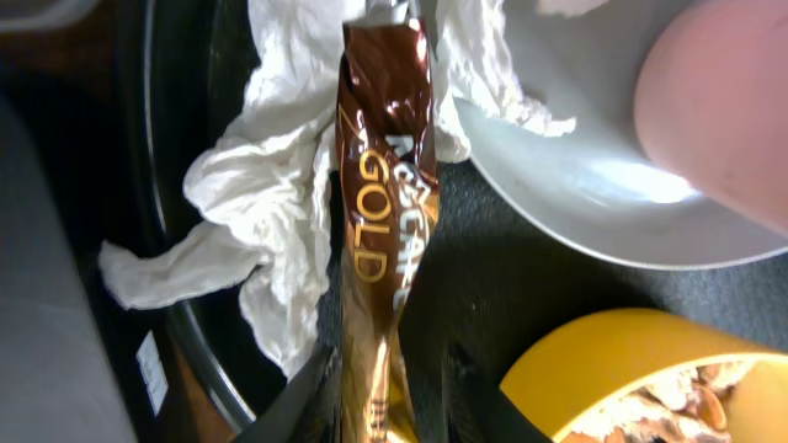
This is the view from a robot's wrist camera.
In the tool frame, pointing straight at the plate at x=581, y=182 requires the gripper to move up.
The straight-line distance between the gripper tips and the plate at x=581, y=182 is 8.7 cm.
